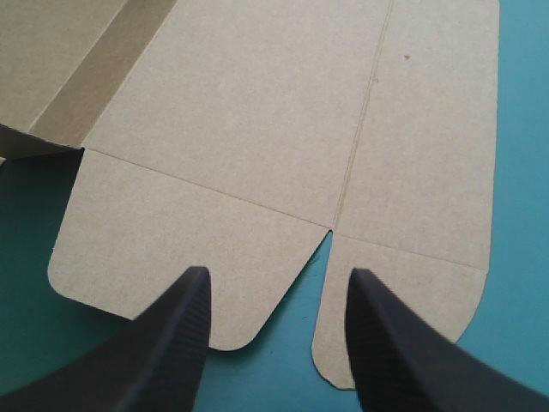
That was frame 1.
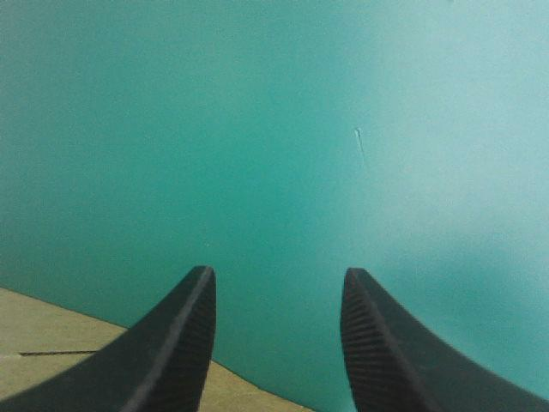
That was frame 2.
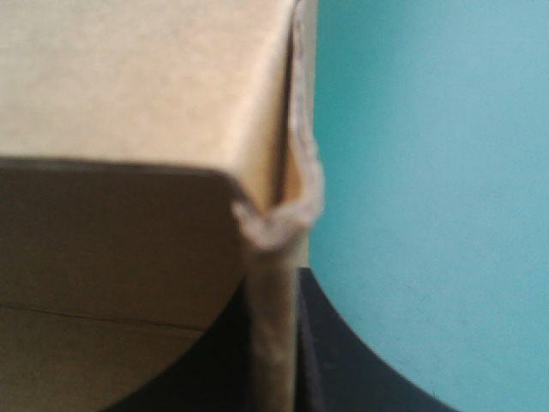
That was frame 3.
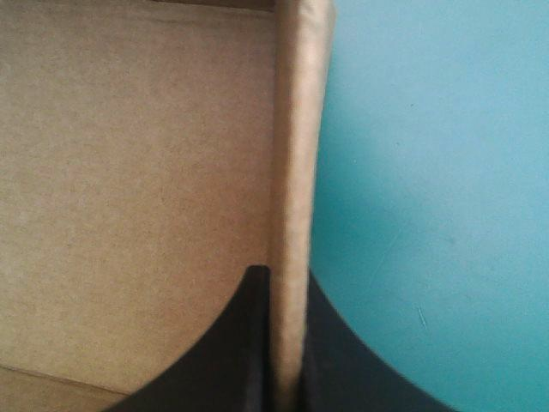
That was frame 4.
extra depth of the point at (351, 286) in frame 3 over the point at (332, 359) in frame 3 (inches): 6.5
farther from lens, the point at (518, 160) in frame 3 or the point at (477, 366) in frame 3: point at (518, 160) in frame 3
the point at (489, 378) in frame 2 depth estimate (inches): 2.7
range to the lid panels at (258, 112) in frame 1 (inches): 13.6
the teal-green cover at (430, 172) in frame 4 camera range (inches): 7.2
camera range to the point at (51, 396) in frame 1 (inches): 2.4
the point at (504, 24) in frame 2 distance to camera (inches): 8.7
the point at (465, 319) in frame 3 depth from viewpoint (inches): 8.6
